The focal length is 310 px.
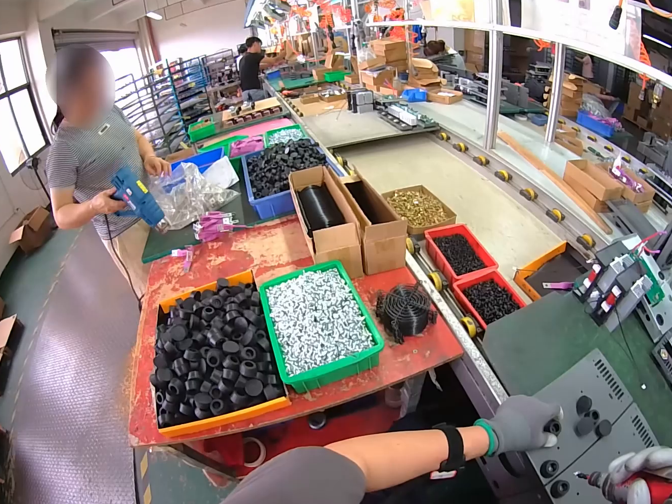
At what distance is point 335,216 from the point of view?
31.38 inches

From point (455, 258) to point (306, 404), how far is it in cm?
53.5

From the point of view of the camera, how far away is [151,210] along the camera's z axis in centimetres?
70.8

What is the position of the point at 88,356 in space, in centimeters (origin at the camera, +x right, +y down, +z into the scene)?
(-153.7, 62.2, 138.0)

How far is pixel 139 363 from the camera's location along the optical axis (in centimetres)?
57.7

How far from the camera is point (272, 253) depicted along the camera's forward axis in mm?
805

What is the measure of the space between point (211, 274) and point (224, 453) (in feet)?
1.70

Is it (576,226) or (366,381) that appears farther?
(576,226)

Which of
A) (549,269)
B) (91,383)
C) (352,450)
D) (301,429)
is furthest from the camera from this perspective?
(91,383)

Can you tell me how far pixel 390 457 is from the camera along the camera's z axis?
307mm

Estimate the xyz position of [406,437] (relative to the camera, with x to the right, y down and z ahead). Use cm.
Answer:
(8.9, 23.6, 33.6)

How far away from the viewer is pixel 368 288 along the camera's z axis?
0.68m

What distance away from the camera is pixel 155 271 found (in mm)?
825

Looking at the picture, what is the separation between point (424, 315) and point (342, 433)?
479 millimetres

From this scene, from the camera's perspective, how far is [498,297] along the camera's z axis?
629 mm

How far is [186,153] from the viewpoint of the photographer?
2564 mm

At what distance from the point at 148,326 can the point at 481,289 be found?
0.81m

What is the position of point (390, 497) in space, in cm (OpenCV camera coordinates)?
(10.1, 46.7, 44.8)

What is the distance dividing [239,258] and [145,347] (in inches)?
13.62

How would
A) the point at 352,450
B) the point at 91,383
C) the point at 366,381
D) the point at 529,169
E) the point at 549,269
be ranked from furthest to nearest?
the point at 91,383, the point at 529,169, the point at 549,269, the point at 366,381, the point at 352,450

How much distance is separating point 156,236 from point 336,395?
2.679ft

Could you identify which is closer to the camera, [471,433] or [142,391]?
[471,433]

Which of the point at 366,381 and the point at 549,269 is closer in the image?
the point at 366,381
